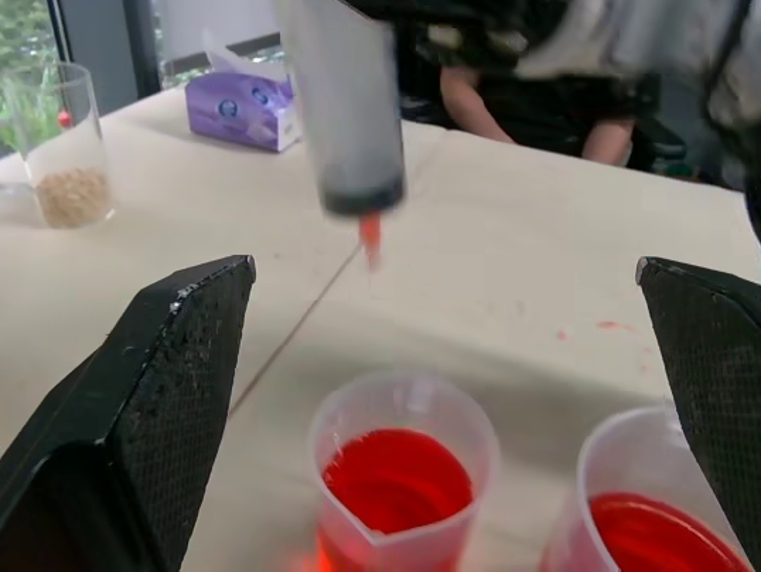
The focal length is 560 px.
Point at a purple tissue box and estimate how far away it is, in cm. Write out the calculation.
Position in the image: (238, 108)
Edges: (239, 141), (248, 74)
Apparent size = sqrt((248 - 239)^2 + (141 - 74)^2) = 68 px
True size: about 7.4 cm
Depth = focal length * true size / apparent size = 560 * 7.4 / 68 = 60.9 cm
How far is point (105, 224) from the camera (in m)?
0.477
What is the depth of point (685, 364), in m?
0.087
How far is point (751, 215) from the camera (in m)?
0.311
